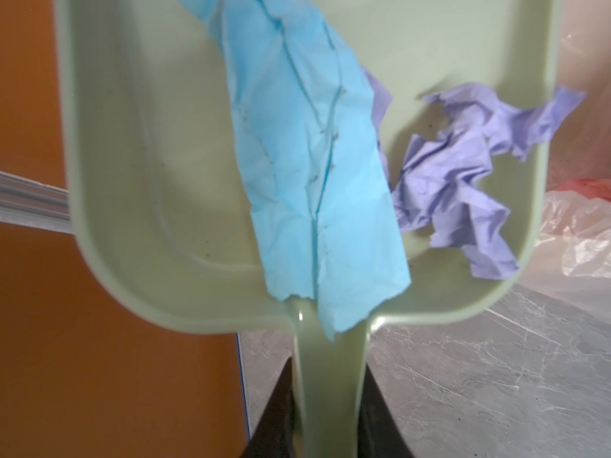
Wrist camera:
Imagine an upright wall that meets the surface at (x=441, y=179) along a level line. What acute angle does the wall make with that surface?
43 deg
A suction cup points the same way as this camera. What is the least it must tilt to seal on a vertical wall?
55 deg
